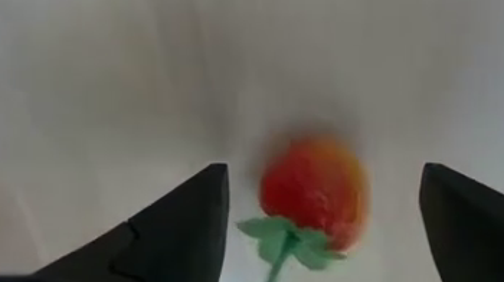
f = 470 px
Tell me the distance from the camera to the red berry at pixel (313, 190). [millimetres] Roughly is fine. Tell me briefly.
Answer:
About 108 millimetres from the camera.
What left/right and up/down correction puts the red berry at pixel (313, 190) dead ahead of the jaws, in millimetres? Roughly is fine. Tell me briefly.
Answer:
0 millimetres left and 1 millimetre down, then it's aligned.
